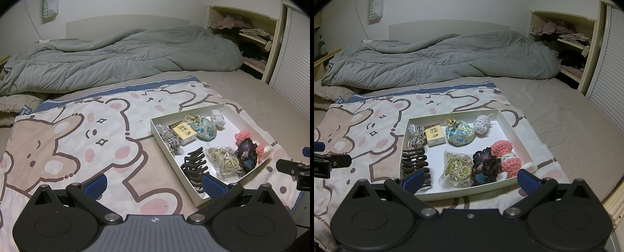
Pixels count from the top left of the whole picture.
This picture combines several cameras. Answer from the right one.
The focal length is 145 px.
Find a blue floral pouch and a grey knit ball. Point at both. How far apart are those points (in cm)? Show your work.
Blue floral pouch: pixel (459, 135), depth ≈ 41.6 cm
Grey knit ball: pixel (481, 123), depth ≈ 44.3 cm
Difference across the image ≈ 7.5 cm
Depth difference = 44.3 - 41.6 = 2.7 cm
Straight-line distance = √(difference across the image² + depth difference²) = √(7.5² + 2.7²) = 8.0 cm
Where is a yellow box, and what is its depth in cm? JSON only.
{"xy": [434, 135], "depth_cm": 42.0}
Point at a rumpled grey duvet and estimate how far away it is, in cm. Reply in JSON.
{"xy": [440, 58], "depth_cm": 84.8}
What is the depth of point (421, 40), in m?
1.024
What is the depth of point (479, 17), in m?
1.025
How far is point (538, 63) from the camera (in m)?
0.929
